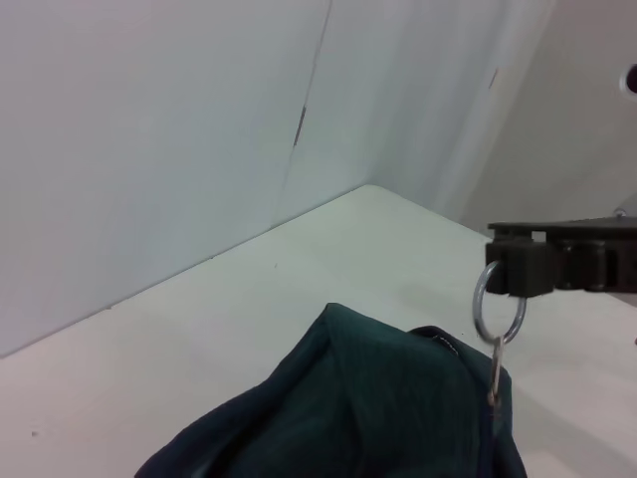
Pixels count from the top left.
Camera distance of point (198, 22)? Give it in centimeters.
42.7 centimetres

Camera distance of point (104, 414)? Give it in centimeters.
41.1 centimetres

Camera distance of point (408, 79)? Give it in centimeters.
83.3 centimetres

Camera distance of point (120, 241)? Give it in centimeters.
47.1 centimetres

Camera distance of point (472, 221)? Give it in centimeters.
169.7 centimetres

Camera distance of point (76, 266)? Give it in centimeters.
44.2 centimetres

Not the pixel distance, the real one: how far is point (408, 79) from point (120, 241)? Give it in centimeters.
50.9 centimetres

